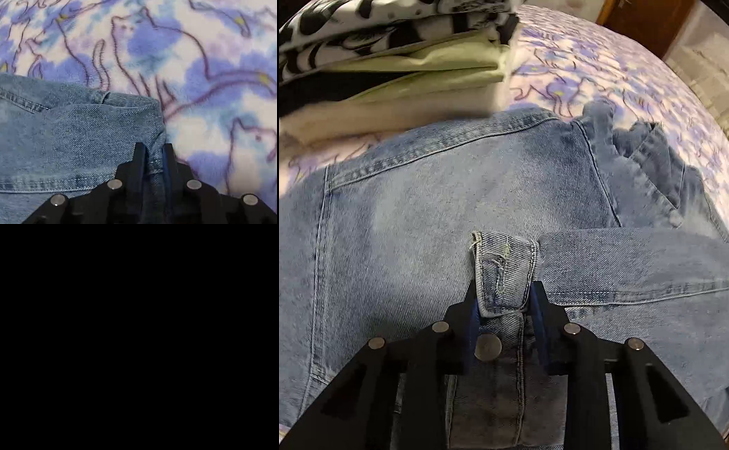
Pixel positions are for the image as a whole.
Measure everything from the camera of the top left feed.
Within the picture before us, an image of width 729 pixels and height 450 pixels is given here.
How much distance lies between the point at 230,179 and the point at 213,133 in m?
0.03

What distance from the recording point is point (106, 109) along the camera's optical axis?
0.12 meters

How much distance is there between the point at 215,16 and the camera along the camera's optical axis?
140 millimetres

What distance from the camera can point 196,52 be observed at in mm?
129

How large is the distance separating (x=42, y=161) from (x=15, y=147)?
3.6cm

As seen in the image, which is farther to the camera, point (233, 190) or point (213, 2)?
point (213, 2)

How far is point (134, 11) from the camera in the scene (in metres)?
0.16

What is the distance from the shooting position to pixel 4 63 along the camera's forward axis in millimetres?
181

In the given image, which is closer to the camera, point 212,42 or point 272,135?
point 272,135

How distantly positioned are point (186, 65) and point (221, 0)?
93mm

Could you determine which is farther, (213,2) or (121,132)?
(213,2)

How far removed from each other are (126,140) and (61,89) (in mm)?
71

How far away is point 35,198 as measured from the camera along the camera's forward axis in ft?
0.37

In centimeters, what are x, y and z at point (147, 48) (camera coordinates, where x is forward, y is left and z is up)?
(13.9, -0.6, 4.9)

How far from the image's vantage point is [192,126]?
0.11m

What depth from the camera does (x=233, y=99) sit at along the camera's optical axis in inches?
4.46

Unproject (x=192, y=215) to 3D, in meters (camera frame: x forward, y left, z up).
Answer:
(0.065, -0.021, -0.042)
